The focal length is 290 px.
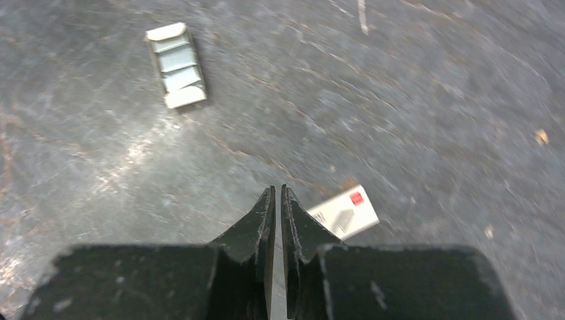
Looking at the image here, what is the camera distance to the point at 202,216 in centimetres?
23.2

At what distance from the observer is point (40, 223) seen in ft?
0.738

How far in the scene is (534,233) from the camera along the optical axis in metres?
0.244

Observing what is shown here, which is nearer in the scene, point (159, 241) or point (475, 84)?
point (159, 241)

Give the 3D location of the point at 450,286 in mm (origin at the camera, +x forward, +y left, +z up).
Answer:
(30, -18, -13)

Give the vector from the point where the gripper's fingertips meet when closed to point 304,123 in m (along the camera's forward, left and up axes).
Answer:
(0.092, -0.021, 0.049)

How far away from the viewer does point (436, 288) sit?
0.030 metres

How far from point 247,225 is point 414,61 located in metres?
0.230

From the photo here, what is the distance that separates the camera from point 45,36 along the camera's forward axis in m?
0.237

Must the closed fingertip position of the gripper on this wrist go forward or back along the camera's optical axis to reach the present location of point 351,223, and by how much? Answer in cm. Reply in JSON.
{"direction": "forward", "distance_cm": 7.1}

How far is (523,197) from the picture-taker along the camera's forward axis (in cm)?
24.6

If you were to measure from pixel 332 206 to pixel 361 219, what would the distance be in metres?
0.024

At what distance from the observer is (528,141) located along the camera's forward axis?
0.821 ft

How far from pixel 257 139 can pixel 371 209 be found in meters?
0.106

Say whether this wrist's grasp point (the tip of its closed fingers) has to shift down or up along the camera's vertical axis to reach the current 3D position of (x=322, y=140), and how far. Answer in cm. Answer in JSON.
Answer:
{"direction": "up", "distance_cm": 3.4}

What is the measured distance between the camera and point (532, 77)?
0.255 meters

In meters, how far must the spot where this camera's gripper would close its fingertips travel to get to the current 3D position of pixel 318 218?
0.082

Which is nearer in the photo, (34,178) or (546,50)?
(34,178)

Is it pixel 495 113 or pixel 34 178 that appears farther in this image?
pixel 495 113

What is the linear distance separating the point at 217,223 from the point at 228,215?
1.1 centimetres

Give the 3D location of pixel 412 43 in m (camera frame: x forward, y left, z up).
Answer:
(0.252, -0.115, 0.103)

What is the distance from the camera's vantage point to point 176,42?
0.745 ft

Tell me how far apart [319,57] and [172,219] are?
0.595 feet

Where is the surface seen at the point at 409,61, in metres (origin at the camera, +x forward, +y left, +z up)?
(0.251, -0.112, 0.087)

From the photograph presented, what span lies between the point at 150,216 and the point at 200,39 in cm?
15.3
